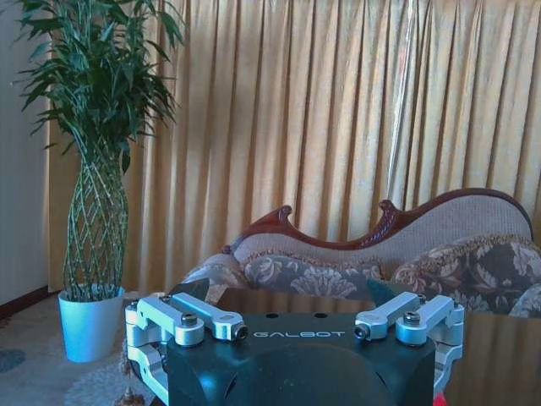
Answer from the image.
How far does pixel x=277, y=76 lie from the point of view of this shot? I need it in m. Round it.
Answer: 2.35 m
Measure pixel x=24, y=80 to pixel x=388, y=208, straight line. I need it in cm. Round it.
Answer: 243 cm
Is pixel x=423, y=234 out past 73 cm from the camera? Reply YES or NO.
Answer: YES
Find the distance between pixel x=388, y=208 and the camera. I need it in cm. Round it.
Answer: 187 cm
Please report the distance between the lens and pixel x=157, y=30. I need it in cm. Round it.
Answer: 234 cm
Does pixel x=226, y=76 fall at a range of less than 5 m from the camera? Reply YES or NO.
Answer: YES
